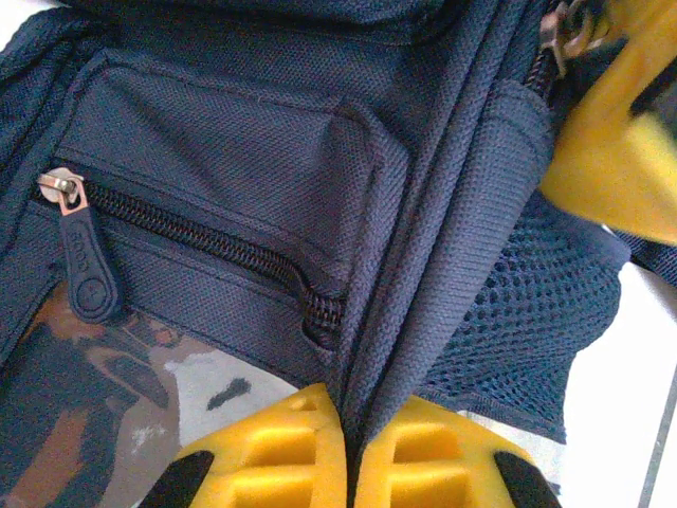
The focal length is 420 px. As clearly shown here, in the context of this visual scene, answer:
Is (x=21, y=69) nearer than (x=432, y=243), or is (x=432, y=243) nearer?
(x=432, y=243)

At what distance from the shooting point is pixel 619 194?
84mm

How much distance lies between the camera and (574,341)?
11.9 centimetres

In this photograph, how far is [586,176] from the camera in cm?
8.7

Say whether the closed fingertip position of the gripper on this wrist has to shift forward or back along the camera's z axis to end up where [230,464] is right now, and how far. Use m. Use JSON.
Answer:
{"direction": "back", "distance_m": 0.033}

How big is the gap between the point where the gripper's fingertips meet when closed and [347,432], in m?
0.021

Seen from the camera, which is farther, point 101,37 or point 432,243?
point 101,37

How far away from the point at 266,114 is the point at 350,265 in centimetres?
4.5

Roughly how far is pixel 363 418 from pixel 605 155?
2.55 inches

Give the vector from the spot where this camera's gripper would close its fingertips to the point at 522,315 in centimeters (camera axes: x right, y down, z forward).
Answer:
(4.4, -1.9, 0.9)

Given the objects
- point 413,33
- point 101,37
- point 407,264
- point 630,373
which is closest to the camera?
point 407,264

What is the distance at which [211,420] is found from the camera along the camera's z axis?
0.479ft

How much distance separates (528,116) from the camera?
78mm

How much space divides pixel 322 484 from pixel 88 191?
10.6cm

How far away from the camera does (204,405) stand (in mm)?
146

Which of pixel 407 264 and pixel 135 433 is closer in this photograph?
pixel 407 264

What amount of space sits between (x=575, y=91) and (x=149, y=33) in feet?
0.377

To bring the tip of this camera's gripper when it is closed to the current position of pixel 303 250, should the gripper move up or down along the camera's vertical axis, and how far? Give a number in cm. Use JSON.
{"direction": "up", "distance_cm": 3.6}

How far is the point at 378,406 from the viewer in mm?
71

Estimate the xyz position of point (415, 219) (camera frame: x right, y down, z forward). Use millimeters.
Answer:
(14, -7, 76)

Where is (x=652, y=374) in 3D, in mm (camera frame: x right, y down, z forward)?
(127, 47, 166)

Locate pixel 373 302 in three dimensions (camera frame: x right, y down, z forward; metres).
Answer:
(0.007, 0.008, 0.078)

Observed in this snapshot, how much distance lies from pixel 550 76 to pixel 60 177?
5.03 inches

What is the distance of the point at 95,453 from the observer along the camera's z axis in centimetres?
13.9

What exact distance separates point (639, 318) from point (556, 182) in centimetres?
11.4

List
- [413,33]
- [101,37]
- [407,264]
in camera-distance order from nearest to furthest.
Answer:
[407,264], [413,33], [101,37]

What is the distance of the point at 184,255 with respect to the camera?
113 mm
